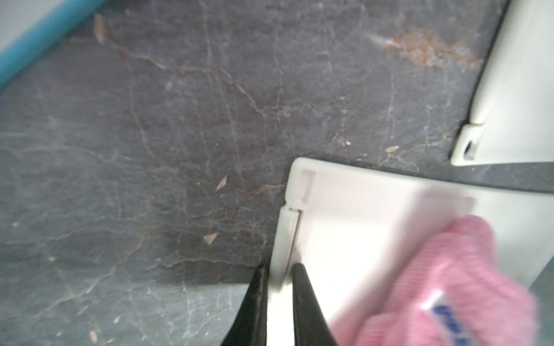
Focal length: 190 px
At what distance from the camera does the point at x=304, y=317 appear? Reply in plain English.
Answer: Depth: 2.5 inches.
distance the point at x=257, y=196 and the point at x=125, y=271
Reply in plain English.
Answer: 2.4 inches or so.
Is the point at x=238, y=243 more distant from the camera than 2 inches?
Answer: Yes
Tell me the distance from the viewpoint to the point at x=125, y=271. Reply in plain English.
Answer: Close to 3.1 inches.
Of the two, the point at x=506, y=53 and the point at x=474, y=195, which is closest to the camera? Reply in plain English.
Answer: Closer: the point at x=506, y=53
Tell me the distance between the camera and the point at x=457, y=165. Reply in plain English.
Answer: The depth is 3.9 inches.
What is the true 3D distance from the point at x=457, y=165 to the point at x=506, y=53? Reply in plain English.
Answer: Best guess: 1.9 inches.
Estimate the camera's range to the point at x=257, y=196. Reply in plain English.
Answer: 3.2 inches.
